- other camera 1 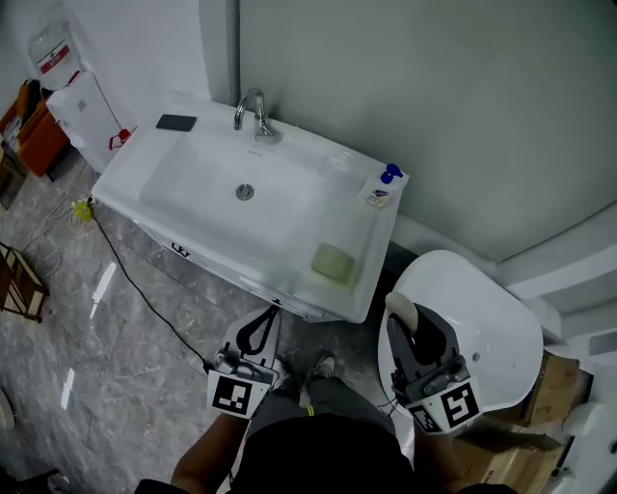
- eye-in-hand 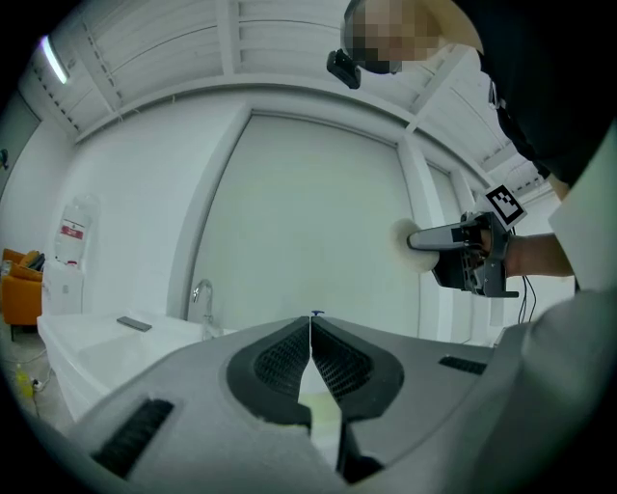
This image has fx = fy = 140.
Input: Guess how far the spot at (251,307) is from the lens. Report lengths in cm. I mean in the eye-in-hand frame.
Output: about 70.8 centimetres
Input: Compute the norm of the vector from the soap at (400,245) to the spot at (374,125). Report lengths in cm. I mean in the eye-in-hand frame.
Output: about 178.4 centimetres
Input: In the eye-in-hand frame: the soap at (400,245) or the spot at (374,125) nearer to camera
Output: the soap at (400,245)
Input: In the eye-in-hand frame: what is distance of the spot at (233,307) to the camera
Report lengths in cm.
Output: about 69.0 centimetres
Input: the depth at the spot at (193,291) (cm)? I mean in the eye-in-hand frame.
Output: about 67.2 centimetres
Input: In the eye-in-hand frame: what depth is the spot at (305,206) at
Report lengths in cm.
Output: about 92.7 centimetres
